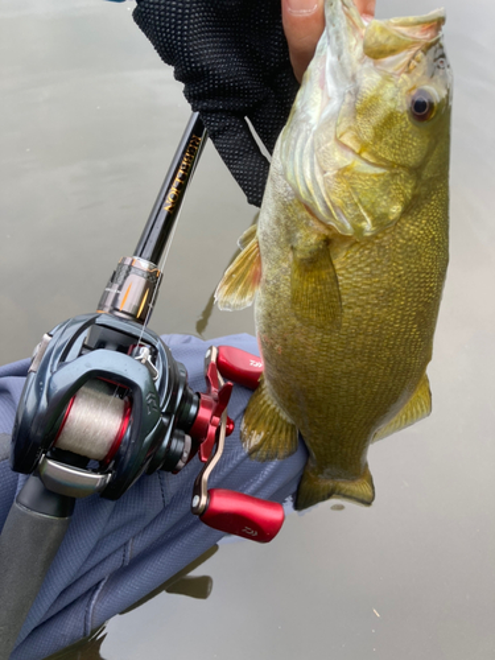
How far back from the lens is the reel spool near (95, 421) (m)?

0.228 metres

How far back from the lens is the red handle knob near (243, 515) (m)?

0.268 metres

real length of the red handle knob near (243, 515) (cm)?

3.4 centimetres

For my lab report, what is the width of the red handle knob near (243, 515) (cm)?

1.8 centimetres

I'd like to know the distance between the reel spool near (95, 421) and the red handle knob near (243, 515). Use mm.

82 millimetres

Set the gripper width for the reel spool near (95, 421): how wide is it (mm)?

24 millimetres

